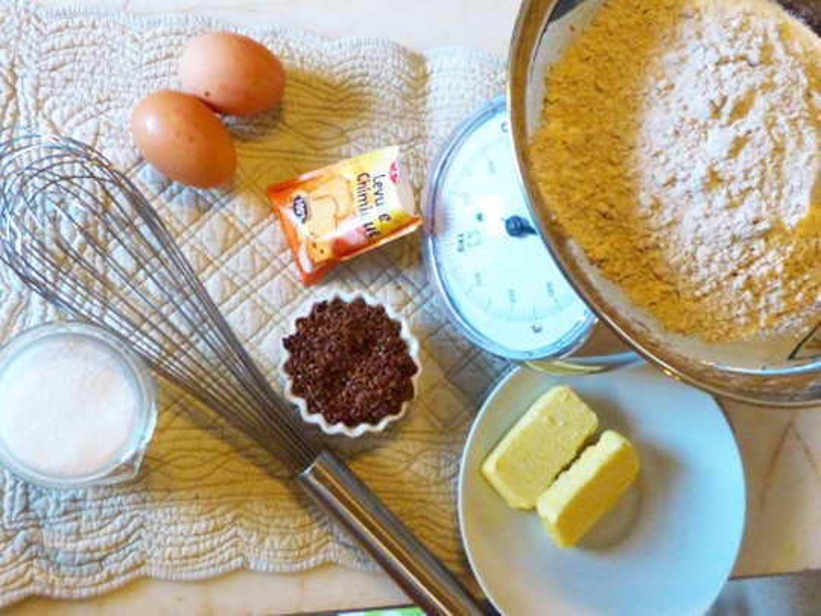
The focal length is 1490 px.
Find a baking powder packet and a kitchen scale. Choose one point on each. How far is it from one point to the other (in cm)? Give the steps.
Baking powder packet: at (344, 210), depth ≈ 84.5 cm
Kitchen scale: at (499, 254), depth ≈ 82.6 cm
Gap across the image ≈ 9.0 cm
Depth gap = 84.5 - 82.6 = 1.9 cm
Distance = √(gap across the image² + depth gap²) = √(9.0² + 1.9²) = 9.2 cm
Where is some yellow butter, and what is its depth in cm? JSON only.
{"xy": [538, 446], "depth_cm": 84.0}
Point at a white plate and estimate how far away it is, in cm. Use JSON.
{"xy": [645, 522], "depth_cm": 86.3}
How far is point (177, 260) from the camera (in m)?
0.84
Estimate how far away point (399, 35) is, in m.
0.89
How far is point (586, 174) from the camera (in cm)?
72.0
